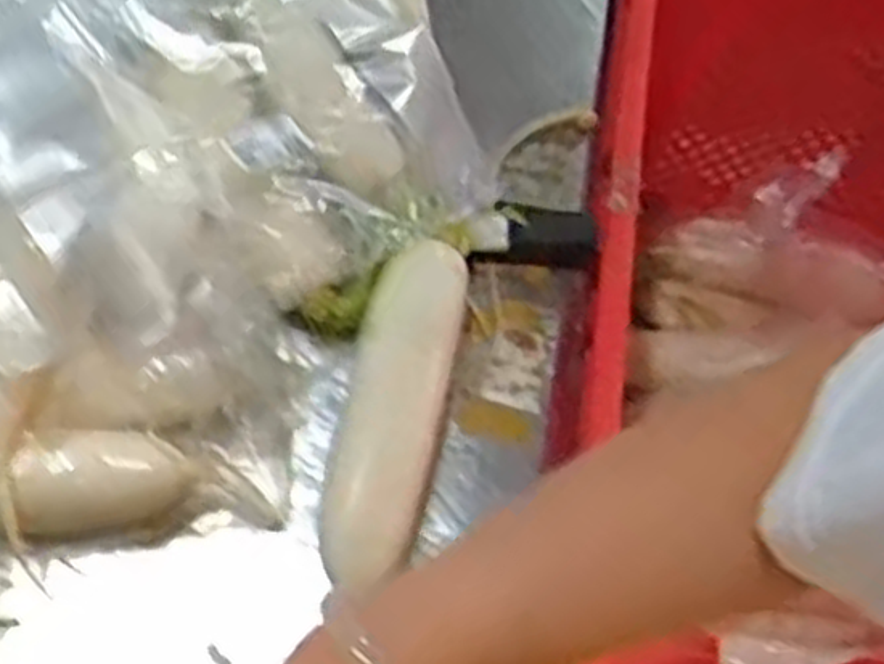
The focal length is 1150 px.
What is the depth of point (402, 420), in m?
0.647
